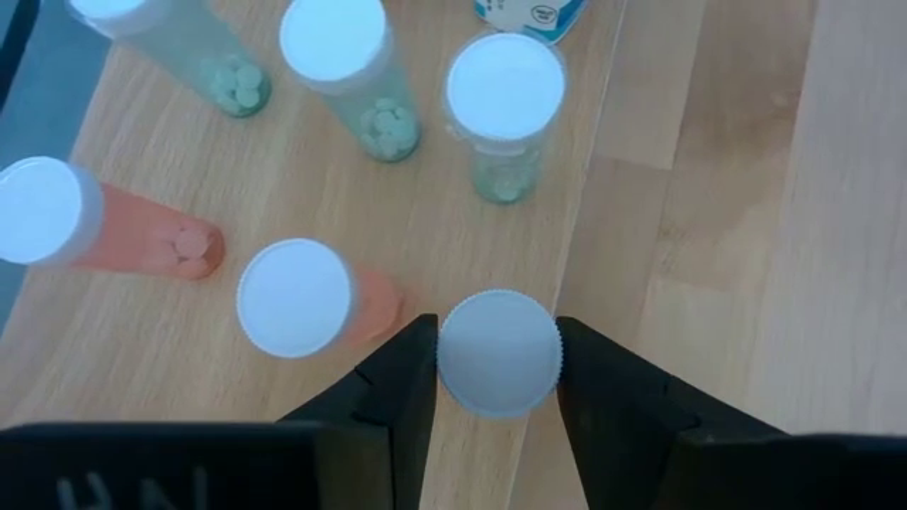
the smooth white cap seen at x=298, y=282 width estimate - 26 mm
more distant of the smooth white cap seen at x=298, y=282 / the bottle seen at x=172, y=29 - the bottle
